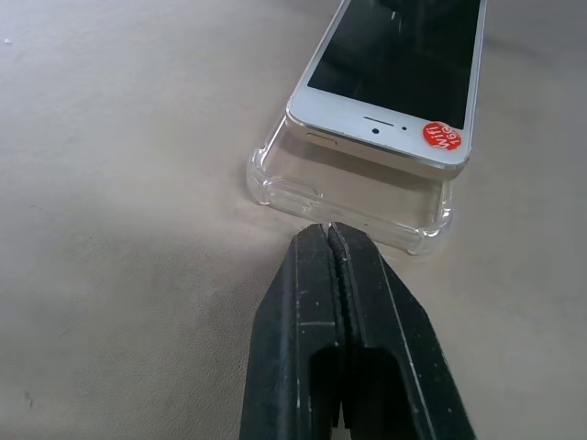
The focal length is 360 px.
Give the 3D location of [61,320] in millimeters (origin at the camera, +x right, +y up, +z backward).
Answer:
(-56, -24, -87)

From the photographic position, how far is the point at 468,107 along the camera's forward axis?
0.109m

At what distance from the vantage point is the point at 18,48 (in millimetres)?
137

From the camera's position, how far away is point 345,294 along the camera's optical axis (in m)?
0.066

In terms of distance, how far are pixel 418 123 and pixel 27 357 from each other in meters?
0.117

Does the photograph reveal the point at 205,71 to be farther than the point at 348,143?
Yes

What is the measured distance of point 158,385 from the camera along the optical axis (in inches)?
3.19

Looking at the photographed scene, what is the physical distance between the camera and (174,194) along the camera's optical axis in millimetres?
107

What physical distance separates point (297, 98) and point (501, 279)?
0.258 ft

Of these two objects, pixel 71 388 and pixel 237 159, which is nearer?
pixel 71 388

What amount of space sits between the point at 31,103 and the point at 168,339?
0.324ft

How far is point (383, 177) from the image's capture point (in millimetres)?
119

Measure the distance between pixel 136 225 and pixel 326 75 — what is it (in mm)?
73

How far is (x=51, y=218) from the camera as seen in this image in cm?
10.1

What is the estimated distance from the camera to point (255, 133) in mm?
121

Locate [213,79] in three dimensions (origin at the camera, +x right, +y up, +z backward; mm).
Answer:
(-30, 53, -133)

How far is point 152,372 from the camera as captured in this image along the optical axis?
83 mm

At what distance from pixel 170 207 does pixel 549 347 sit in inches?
4.33

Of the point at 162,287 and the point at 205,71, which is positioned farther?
the point at 205,71

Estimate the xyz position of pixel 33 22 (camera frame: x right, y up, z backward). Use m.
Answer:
(-0.106, 0.081, -0.145)

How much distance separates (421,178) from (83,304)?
0.348 ft
